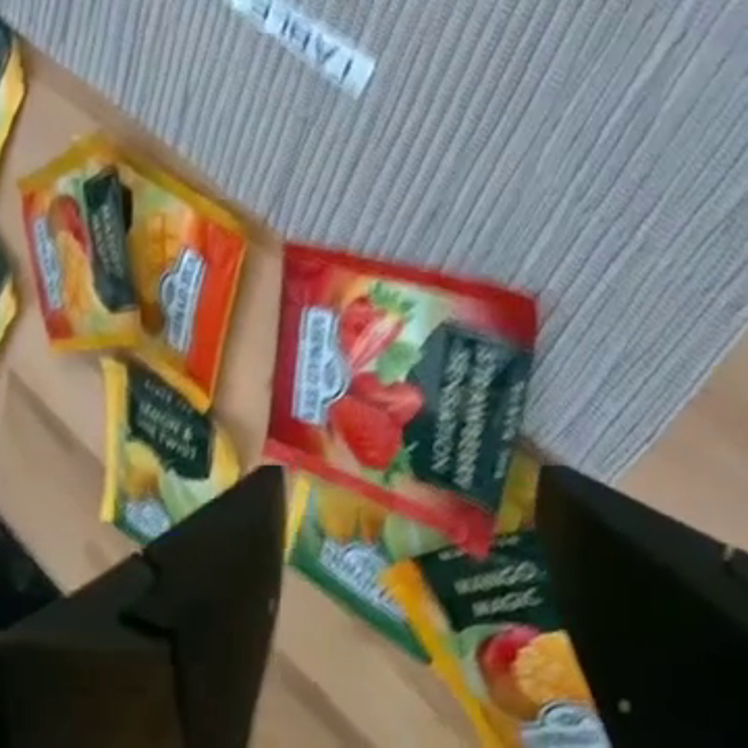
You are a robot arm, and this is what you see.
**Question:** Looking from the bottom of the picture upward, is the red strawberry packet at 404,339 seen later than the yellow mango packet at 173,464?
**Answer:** yes

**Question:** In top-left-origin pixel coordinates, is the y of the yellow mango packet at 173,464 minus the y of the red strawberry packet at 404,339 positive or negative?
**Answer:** positive

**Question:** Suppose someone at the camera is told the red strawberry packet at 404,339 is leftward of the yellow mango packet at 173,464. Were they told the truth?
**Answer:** no

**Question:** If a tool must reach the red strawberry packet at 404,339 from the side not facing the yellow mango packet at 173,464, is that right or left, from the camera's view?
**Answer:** right

